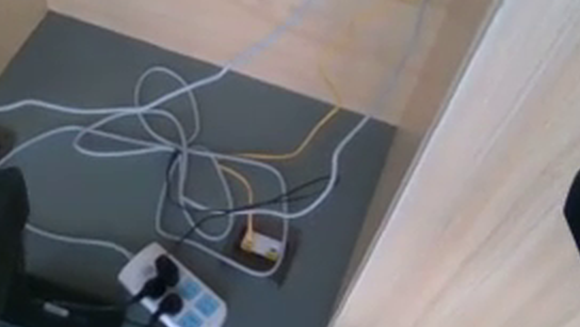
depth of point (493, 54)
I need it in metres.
0.490 m

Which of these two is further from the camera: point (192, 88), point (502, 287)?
point (192, 88)

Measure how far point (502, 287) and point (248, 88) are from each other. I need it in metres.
0.654 m

